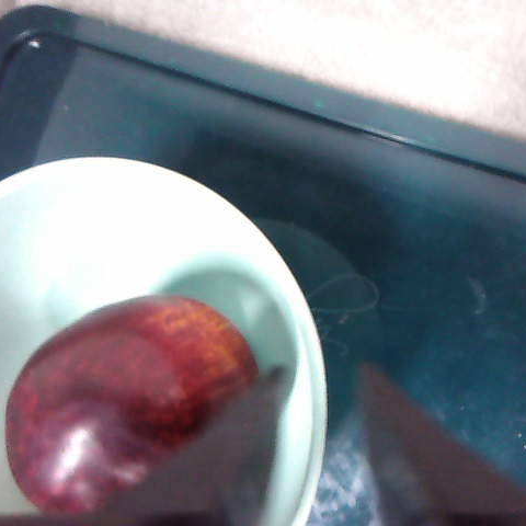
Do you know how far the fingertips are from the tray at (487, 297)?

About 6.3 centimetres.

At what distance from the camera does the bowl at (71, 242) appear?

About 14.6 centimetres.

how much to nudge the hand left or right for the plum

Left by 4.4 centimetres.

Lateral offset, tool tip to the bowl?

Left by 7.4 centimetres.

Estimate the camera's range to the plum.

About 11.0 centimetres.

in my own camera frame should I move up or down so I'm pointing straight at the bowl

Up.

